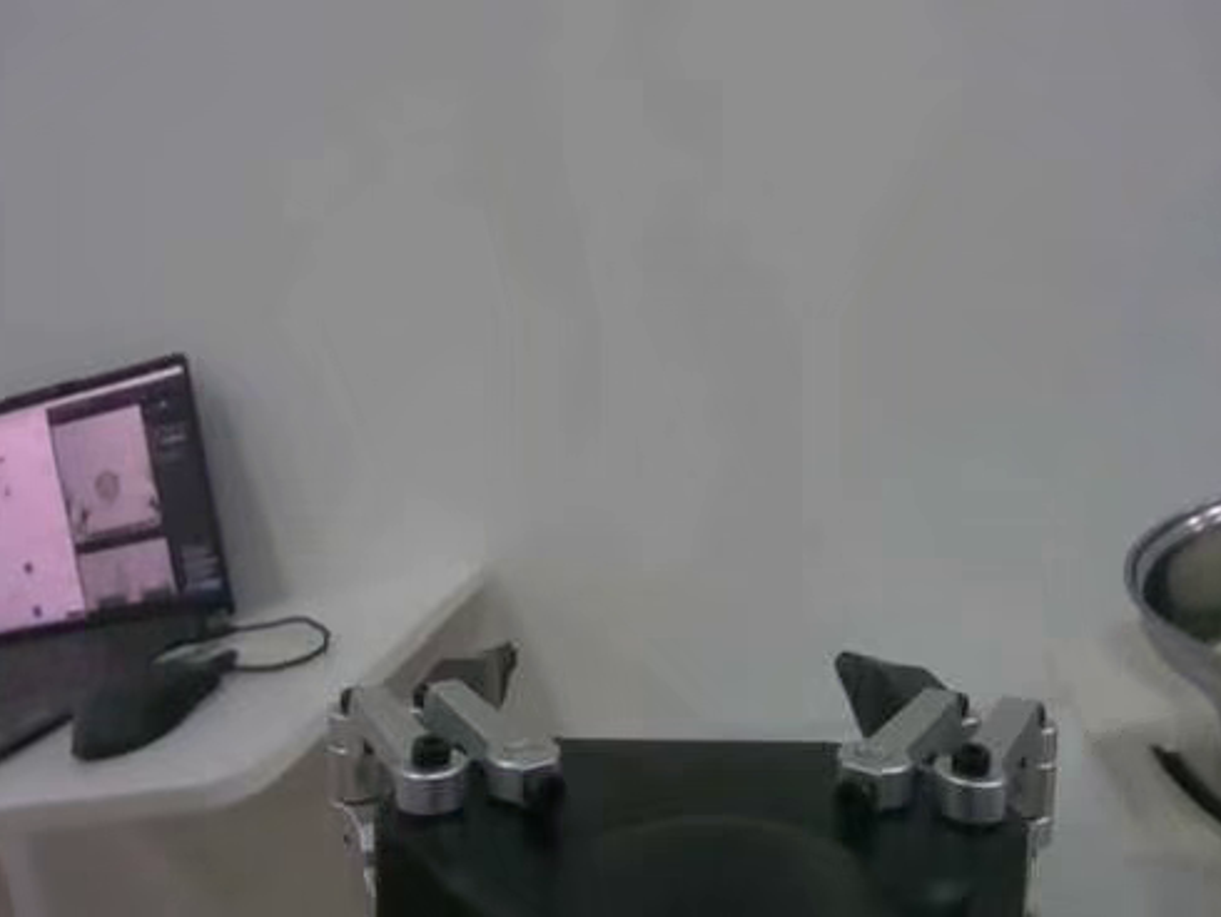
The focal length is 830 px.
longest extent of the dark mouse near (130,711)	11.9 cm.
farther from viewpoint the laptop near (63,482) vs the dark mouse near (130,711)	The laptop.
